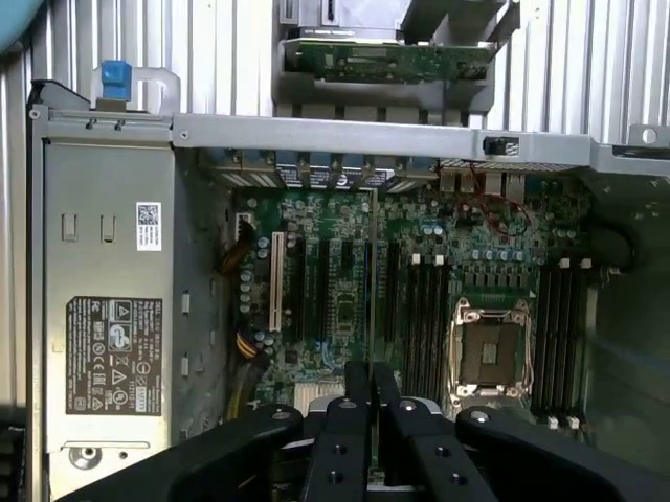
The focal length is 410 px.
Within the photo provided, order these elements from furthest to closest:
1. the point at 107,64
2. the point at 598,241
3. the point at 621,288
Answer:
the point at 598,241, the point at 621,288, the point at 107,64

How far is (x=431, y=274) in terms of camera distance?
1.226ft

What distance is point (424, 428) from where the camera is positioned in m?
0.10

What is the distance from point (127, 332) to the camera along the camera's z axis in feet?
0.72

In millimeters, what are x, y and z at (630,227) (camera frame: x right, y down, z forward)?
(244, -23, 336)

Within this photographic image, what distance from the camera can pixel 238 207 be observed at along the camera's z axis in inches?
14.44

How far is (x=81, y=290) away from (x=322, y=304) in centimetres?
19.7

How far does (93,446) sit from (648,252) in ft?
1.33

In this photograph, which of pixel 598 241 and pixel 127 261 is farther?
pixel 598 241

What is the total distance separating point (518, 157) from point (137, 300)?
0.22 meters

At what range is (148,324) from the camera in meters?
0.22

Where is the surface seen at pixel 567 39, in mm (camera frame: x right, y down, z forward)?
(225, -209, 393)

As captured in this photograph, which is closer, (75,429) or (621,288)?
(75,429)

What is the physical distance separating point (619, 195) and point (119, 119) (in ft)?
1.11

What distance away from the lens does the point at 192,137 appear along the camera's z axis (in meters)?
0.21

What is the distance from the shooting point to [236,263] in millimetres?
302

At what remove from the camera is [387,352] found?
0.38 m

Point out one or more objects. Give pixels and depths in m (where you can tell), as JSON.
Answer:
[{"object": "ram", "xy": [372, 272]}, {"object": "socket", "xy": [490, 349], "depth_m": 0.384}]
